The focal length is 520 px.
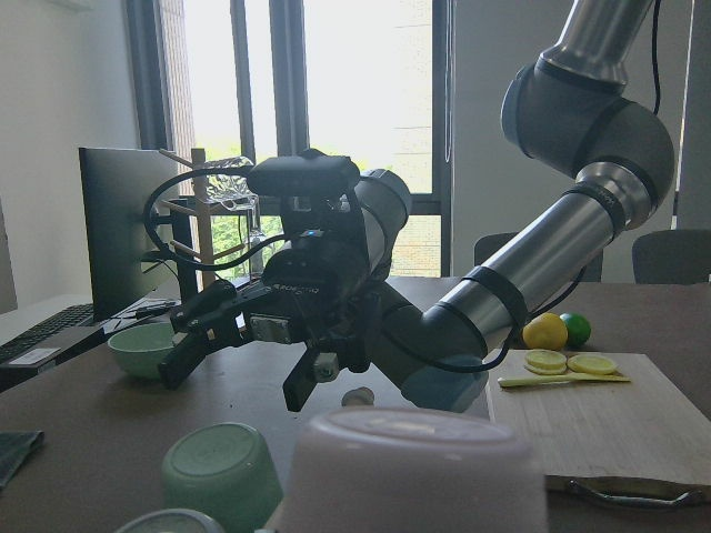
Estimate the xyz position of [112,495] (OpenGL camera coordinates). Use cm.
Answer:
(-23.5, -21.8, -49.7)

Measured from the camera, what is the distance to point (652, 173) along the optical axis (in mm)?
515

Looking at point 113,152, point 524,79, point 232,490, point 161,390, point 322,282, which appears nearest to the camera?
point 232,490

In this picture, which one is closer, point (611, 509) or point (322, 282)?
point (322, 282)

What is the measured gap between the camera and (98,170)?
954 millimetres

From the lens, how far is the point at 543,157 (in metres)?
0.610

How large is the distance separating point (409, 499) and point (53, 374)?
862mm

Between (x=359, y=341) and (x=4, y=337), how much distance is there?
4.104ft

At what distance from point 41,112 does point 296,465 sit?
9.037 ft

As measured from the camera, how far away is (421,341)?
46.9 centimetres

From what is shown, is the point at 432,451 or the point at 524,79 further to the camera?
the point at 524,79

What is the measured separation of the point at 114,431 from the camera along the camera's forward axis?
620 millimetres

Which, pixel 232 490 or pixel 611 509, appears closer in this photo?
pixel 232 490

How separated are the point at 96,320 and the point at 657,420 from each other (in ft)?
3.004

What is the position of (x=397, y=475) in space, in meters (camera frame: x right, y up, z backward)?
(0.007, -0.036, -0.091)

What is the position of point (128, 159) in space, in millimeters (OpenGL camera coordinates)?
(-479, 232, -1087)

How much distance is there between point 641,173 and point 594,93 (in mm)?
106

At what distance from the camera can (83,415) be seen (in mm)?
660

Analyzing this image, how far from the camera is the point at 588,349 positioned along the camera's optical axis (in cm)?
83.4

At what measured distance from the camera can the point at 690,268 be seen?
1.875m

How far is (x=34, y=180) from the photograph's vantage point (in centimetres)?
230.8

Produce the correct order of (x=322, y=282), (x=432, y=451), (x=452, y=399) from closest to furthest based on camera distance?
(x=432, y=451)
(x=322, y=282)
(x=452, y=399)

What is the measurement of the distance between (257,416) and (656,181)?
521mm
